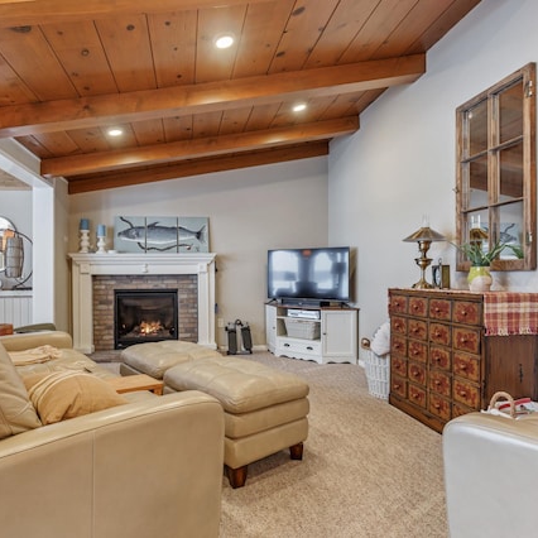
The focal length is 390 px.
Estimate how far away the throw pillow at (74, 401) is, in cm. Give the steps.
Opposite edges: (30, 402), (108, 381)
Real size ≈ 27.5 cm
Size in the image = sqrt((108 - 30)^2 + (402 - 381)^2) = 81 px
Depth = focal length * real size / size in the image = 390 * 27.5 / 81 = 132.4 cm
